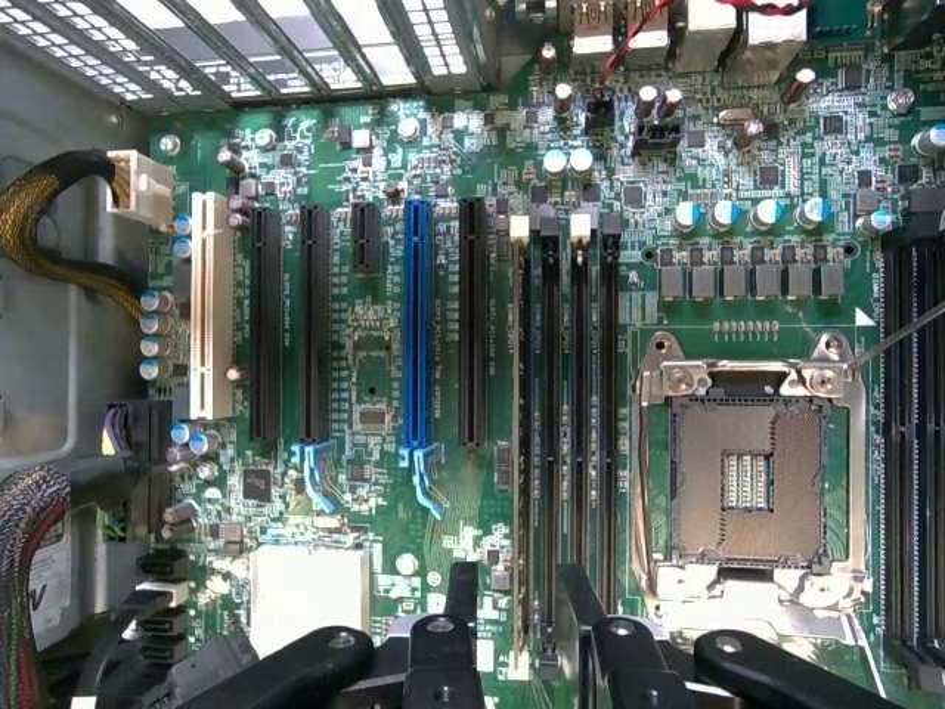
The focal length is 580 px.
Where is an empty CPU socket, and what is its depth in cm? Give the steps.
Pixel: (746, 471)
Edge pixels: (750, 398), (750, 566)
Size in pixels = 566 - 398 = 168 px
Physical size: about 5.8 cm
Depth = focal length * physical size / size in pixels = 580 * 5.8 / 168 = 20.0 cm
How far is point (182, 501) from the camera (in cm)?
23.5
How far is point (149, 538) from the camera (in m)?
0.234
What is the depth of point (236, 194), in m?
0.231
